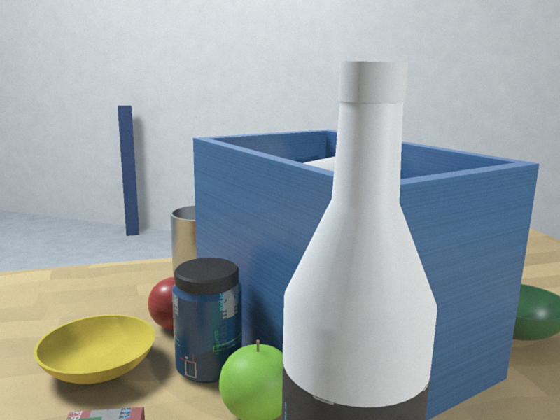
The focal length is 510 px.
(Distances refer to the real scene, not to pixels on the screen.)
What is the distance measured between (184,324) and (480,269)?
27.3cm

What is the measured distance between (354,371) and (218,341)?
277 mm

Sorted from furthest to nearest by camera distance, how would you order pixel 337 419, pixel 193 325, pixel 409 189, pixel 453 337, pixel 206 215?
pixel 206 215 → pixel 193 325 → pixel 453 337 → pixel 409 189 → pixel 337 419

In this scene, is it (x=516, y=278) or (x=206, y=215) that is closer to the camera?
(x=516, y=278)

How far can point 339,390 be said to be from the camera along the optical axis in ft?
0.757

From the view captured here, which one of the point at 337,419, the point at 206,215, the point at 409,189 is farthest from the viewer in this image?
the point at 206,215

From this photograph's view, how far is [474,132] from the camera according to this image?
101.50 inches

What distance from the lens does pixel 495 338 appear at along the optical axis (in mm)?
482

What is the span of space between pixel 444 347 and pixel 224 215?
0.255 meters

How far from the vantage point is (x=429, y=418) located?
45.0 centimetres

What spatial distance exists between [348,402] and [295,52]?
2.696 m

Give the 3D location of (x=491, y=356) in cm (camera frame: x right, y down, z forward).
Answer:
(20.2, 14.0, 48.5)

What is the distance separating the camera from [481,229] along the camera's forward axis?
0.427 meters

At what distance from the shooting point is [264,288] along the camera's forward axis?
1.624ft

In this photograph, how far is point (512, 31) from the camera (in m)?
2.416

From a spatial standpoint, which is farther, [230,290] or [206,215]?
[206,215]

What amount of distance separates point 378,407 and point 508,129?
101.94 inches

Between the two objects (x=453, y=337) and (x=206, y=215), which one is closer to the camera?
(x=453, y=337)

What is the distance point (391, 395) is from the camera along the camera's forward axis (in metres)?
0.231

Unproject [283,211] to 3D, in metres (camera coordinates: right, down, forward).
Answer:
(0.003, 0.001, 0.448)

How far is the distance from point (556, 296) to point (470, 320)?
9.08 inches

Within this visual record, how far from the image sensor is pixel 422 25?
253.0cm

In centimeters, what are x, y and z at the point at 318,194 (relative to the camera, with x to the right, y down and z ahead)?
(3.0, -1.2, 40.2)
